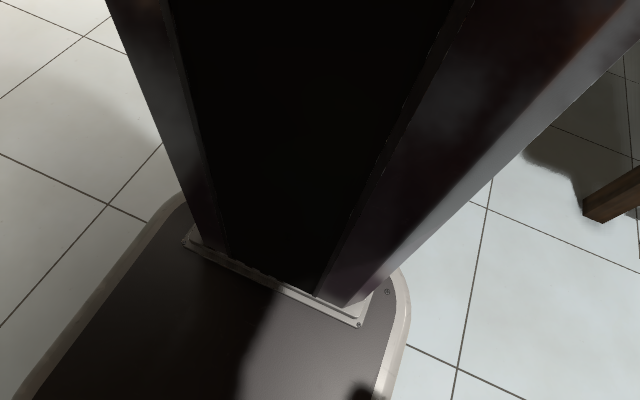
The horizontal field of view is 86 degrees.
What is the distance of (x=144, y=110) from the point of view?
883 millimetres

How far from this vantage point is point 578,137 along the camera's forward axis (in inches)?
41.77

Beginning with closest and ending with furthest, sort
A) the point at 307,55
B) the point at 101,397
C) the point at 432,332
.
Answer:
the point at 307,55 < the point at 101,397 < the point at 432,332

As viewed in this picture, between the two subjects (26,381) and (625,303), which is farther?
(625,303)

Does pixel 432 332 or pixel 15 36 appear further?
pixel 15 36

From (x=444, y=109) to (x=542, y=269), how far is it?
0.847m

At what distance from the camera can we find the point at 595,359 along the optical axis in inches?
28.79

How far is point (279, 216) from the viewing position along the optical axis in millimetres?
296

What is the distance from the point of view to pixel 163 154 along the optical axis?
828 millimetres

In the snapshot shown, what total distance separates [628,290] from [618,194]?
0.230 meters

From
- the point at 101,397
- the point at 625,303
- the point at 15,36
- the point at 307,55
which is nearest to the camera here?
the point at 307,55

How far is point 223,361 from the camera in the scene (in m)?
0.414

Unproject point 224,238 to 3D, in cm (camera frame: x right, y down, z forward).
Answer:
(-11.0, 4.5, 40.1)

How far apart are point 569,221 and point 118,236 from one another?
1.081 metres

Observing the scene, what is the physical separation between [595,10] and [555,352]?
0.839m

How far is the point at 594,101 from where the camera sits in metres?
1.158

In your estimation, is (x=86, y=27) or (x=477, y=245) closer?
(x=477, y=245)

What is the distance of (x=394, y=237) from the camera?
0.815 ft

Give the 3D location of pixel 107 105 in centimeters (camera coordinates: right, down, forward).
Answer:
(-53.6, -23.8, 87.4)

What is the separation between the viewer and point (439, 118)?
15.1 cm

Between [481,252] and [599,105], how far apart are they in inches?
30.57

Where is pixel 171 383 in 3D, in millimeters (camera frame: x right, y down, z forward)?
(-170, 210, 396)

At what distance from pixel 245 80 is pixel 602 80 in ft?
4.965
